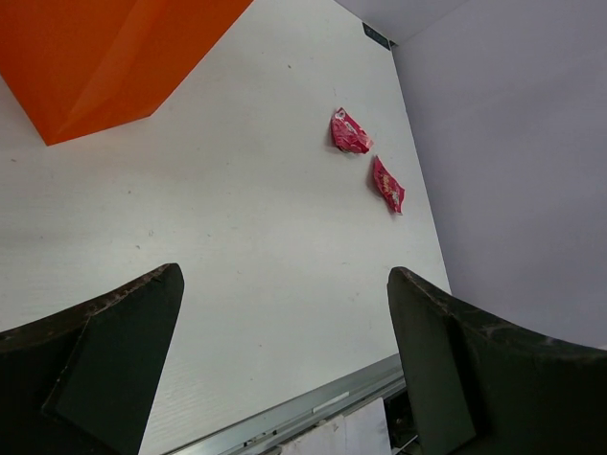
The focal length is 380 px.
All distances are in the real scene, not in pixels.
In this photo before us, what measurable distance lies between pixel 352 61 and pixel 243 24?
0.930ft

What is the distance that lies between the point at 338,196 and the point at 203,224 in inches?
10.29

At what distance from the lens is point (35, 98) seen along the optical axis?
0.30 meters

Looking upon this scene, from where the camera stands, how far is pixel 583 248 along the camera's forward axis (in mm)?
705

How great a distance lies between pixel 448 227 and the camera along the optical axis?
875 millimetres

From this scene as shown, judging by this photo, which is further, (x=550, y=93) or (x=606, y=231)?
(x=550, y=93)

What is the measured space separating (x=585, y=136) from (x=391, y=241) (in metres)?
0.41

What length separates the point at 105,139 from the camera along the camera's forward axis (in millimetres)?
364

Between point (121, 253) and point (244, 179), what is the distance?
7.17 inches

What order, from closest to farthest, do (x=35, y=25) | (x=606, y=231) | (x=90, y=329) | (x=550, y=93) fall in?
(x=90, y=329), (x=35, y=25), (x=606, y=231), (x=550, y=93)

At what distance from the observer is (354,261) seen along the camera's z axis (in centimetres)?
59.8

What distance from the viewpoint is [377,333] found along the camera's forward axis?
0.59 metres

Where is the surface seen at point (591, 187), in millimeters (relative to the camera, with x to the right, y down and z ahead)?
(533, -74, 699)

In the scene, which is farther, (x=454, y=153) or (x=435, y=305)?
(x=454, y=153)

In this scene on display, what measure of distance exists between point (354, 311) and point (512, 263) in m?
0.42

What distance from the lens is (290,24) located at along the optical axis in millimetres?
638

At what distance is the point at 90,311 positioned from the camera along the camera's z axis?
0.09 meters

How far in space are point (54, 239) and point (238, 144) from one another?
0.25 m

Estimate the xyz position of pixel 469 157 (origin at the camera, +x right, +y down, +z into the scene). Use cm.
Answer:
(37.1, -15.6, 84.6)

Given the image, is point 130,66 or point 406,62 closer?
point 130,66

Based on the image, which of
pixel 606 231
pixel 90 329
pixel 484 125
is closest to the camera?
pixel 90 329

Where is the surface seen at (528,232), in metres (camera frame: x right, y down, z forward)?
(0.458, 0.010, 0.766)

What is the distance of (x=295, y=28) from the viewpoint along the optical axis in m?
0.65
